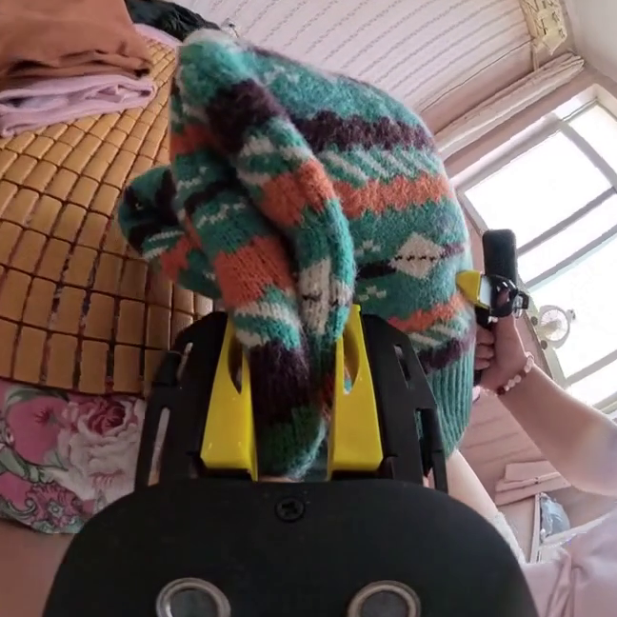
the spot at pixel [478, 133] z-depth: 182 cm.
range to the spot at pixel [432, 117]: 196 cm.
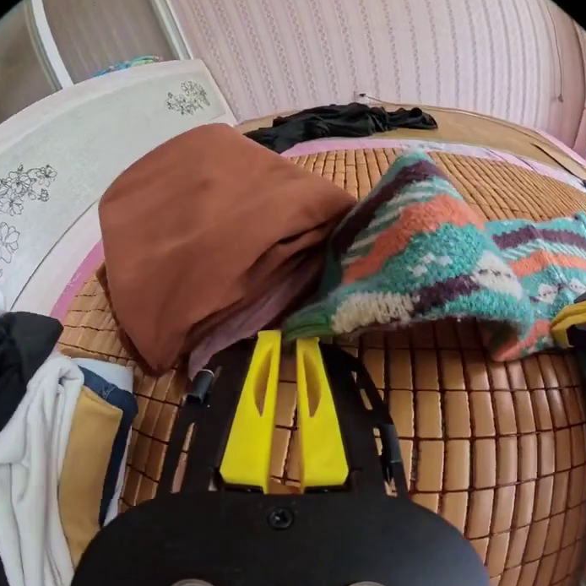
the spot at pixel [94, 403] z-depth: 15 cm.
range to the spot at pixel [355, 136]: 71 cm.
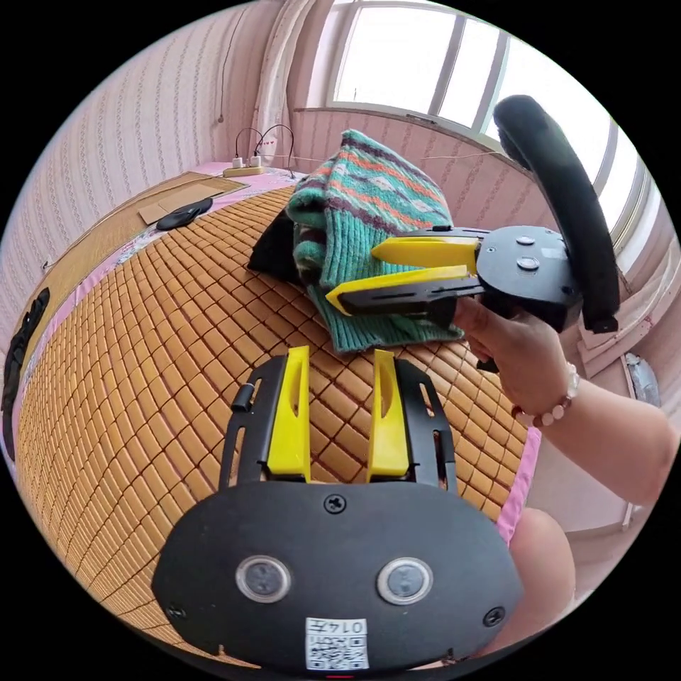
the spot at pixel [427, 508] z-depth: 4 cm.
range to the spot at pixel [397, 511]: 4 cm.
